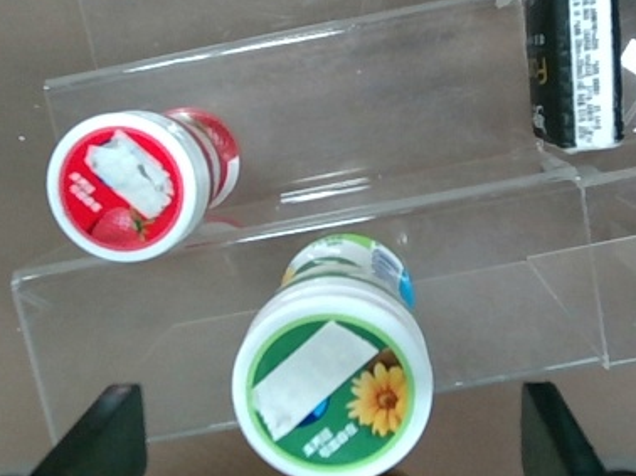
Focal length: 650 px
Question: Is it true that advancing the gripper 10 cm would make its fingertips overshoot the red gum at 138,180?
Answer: yes

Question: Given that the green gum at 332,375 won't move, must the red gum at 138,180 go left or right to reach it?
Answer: right

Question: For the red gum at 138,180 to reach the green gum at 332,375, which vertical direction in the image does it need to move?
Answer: down

